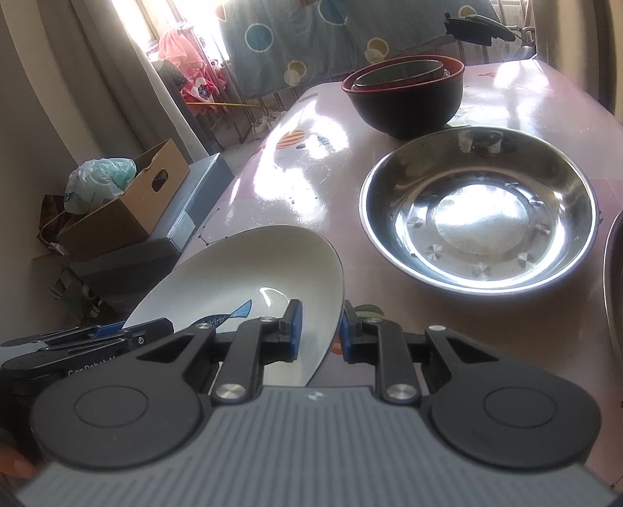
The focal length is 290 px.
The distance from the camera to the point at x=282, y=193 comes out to 35 cm.
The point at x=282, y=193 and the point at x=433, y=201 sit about 18 cm from each other.
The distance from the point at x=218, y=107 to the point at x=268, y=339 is 244 cm.
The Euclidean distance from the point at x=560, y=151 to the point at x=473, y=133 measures 9 cm.
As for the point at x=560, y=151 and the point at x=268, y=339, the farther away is the point at x=560, y=151.
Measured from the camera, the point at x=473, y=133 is 24 cm away.
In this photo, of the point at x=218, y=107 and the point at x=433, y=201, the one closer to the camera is the point at x=433, y=201.
